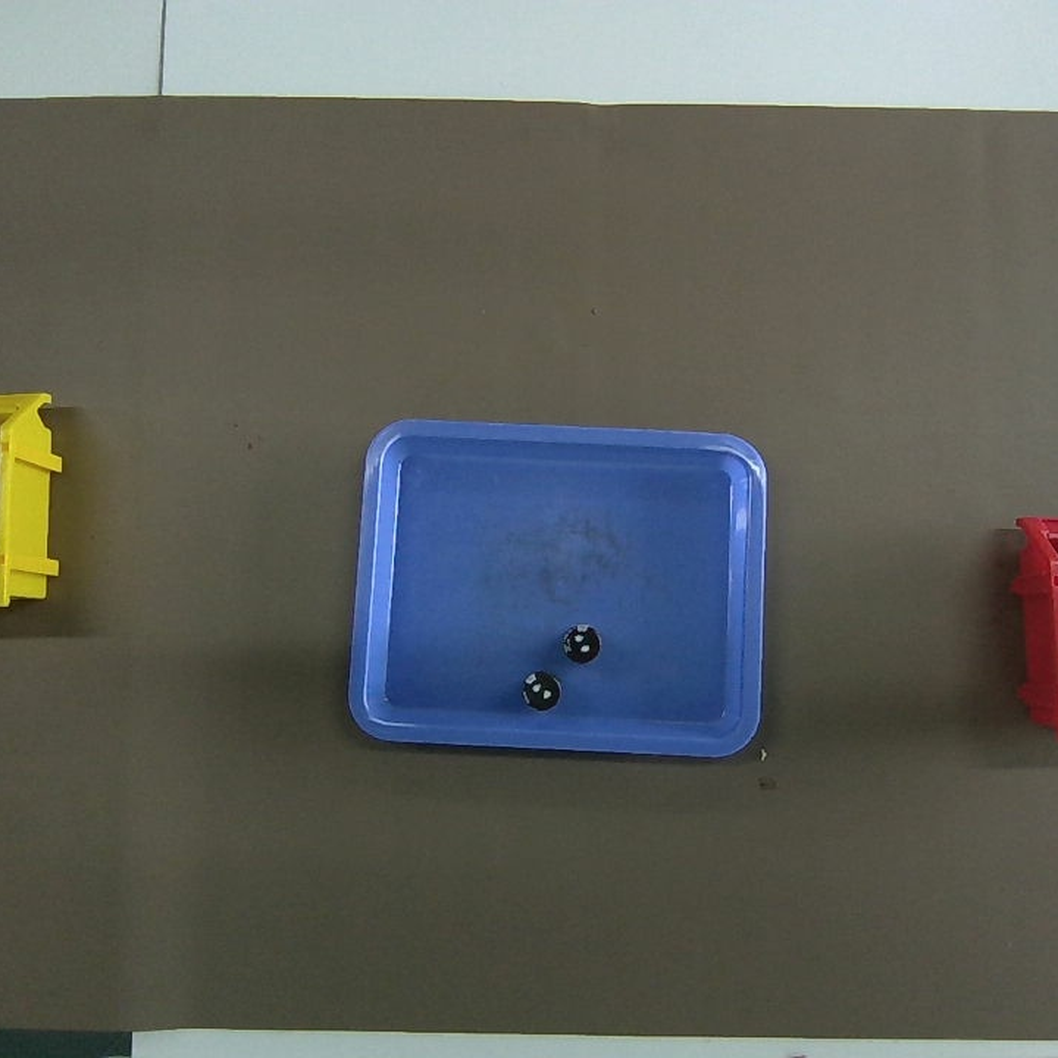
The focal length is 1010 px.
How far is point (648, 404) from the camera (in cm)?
87.3
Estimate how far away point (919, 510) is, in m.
0.856
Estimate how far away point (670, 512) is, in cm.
85.5
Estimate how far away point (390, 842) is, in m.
0.828
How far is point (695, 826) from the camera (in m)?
0.830
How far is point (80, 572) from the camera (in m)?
0.847
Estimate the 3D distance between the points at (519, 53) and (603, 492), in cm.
40.9
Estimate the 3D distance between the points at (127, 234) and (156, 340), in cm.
9.9
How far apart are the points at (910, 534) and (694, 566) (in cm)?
18.6
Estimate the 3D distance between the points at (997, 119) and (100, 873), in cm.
99.7
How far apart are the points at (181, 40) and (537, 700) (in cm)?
67.3
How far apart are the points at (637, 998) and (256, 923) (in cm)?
31.5
